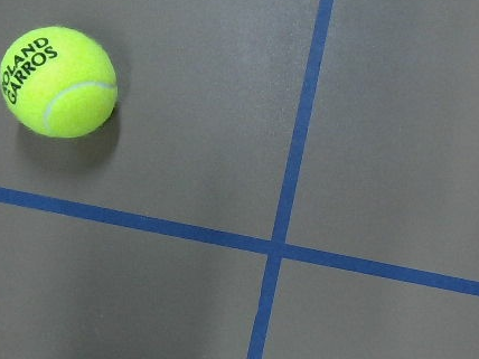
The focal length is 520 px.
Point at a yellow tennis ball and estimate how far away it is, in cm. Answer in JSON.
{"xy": [57, 76], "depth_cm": 30.3}
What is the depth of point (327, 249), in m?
0.363
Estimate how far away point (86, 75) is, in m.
0.311
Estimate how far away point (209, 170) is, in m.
0.365
